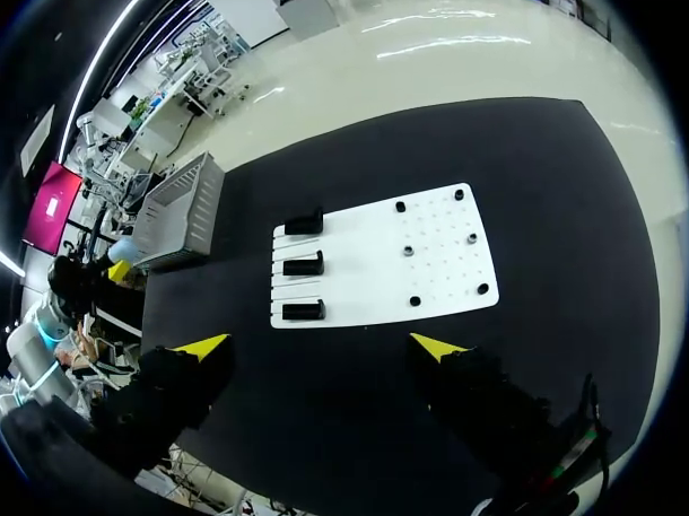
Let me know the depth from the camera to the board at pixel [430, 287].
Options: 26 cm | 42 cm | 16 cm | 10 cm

26 cm

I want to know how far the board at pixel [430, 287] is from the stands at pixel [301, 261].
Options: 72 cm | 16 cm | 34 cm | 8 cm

16 cm

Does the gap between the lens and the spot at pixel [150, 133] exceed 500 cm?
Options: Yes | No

No

